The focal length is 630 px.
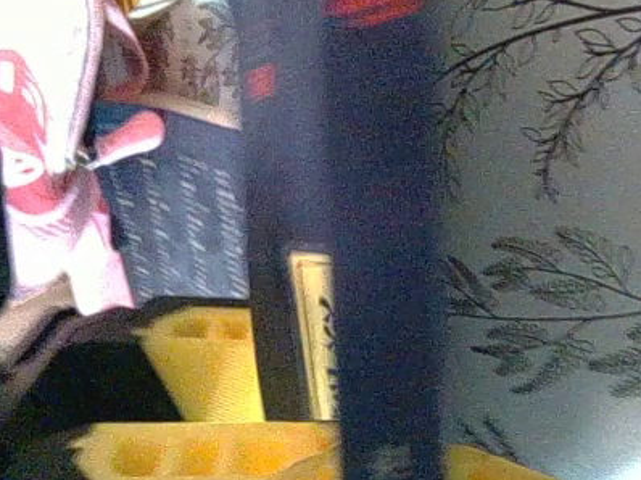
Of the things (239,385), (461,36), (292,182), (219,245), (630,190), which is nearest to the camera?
(630,190)

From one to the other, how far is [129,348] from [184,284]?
11.2cm

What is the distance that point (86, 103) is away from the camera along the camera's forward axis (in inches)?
9.29

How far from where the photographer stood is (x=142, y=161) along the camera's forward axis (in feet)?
0.879

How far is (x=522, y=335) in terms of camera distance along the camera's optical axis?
0.133 m

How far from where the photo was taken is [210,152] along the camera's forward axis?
22.8 cm

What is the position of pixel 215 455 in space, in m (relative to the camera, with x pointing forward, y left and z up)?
(0.125, 0.020, -0.042)

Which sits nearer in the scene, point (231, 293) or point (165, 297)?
point (165, 297)

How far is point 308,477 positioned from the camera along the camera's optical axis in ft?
0.263

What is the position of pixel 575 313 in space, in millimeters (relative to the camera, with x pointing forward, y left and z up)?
(118, -50, -14)

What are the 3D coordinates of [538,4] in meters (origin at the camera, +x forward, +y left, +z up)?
(0.107, -0.038, 0.042)

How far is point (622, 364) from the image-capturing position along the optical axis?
112mm

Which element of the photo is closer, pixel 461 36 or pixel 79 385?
pixel 461 36

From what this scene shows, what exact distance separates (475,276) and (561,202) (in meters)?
0.032

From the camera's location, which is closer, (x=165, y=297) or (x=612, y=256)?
(x=612, y=256)

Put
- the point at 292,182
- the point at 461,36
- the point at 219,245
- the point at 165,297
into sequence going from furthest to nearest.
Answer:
1. the point at 219,245
2. the point at 165,297
3. the point at 292,182
4. the point at 461,36

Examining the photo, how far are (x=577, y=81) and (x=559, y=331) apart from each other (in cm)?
5.0

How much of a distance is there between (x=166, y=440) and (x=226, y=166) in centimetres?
11.4

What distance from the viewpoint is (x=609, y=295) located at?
0.110 metres

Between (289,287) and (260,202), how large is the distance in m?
0.022

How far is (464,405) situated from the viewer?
15.7 cm

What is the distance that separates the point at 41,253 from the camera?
287 mm

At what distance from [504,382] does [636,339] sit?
40 mm
